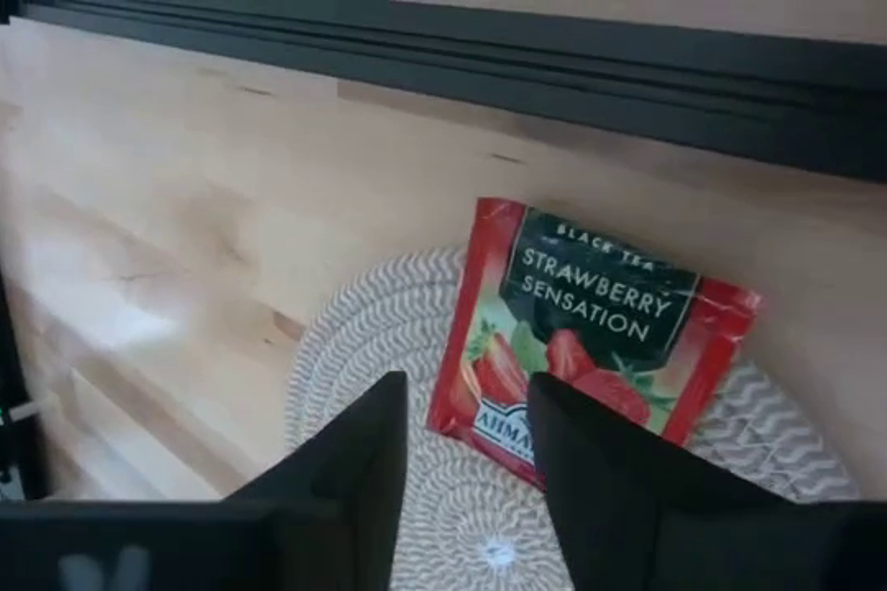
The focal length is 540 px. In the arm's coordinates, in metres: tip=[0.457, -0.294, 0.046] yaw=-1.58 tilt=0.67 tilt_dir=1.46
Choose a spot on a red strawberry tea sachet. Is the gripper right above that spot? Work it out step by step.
Red strawberry tea sachet: at (577, 309)
Where the gripper would land: (539, 345)
Offset right in the image ≈ 0.009 m
Offset up in the image ≈ 0.011 m
Image right, in the arm's axes = (cos(yaw), sin(yaw)) = (cos(-1.58), sin(-1.58)) = (-0.009, -1.000)
Image up, in the arm's axes = (-sin(yaw), cos(yaw)) = (1.000, -0.009)
Move = offset right · image right + offset up · image up = 0.009 · (-0.009, -1.000) + 0.011 · (1.000, -0.009) = (0.011, -0.009) m
New position = tip + move = (0.457, -0.294) + (0.011, -0.009) = (0.468, -0.303) m
Length of the move = √(0.011² + (-0.009)²) = 0.014 m
Lined up (within 0.02 m)? 0.014 < 0.02, so yes
